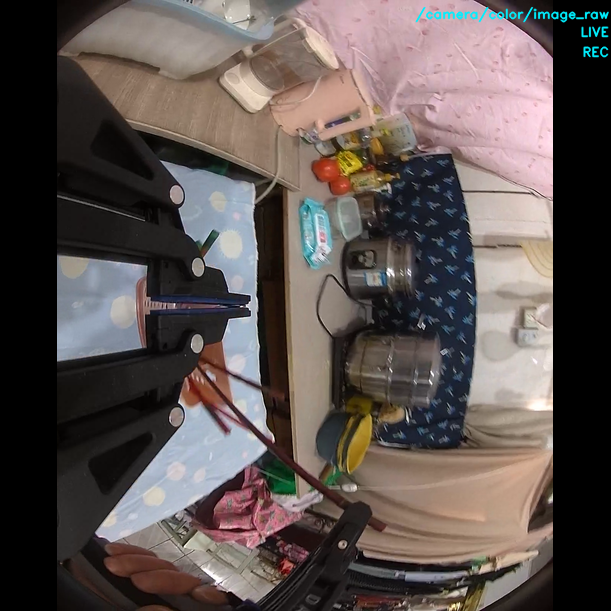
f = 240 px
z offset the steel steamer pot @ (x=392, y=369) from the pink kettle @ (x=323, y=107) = 0.278 meters
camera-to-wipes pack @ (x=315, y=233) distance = 0.632 meters
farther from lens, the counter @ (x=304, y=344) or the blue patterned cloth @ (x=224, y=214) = the counter
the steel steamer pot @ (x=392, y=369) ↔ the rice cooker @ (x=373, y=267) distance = 0.345 meters
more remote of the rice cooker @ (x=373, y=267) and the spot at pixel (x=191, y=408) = the rice cooker @ (x=373, y=267)
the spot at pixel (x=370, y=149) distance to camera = 0.764 meters
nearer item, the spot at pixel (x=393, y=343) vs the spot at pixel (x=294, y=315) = the spot at pixel (x=294, y=315)
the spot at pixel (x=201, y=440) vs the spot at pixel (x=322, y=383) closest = the spot at pixel (x=201, y=440)
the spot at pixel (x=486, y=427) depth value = 0.783 meters
